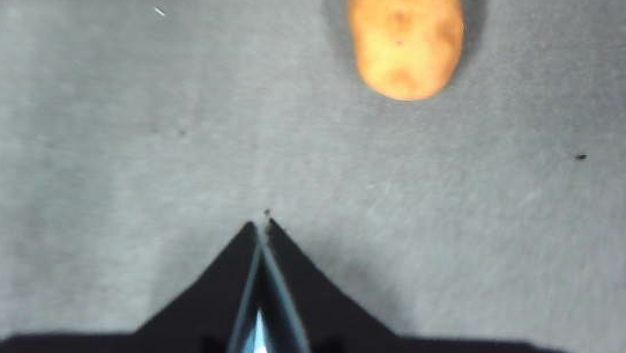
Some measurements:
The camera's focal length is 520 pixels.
Prompt: How big is the sideways gap from the hand to the potato, and which way?
Response: That's 3.0 inches right.

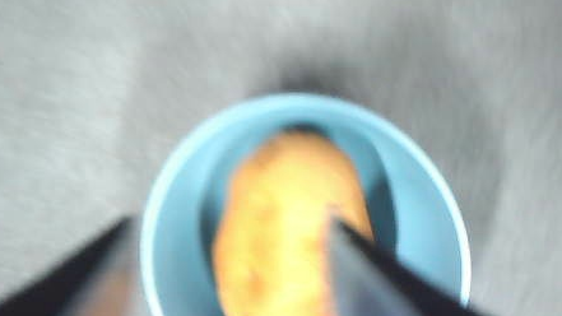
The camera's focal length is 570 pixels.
Prompt: How big is the sideways gap from the hand to the blue bowl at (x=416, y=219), and which way?
Response: That's 2.8 inches right.

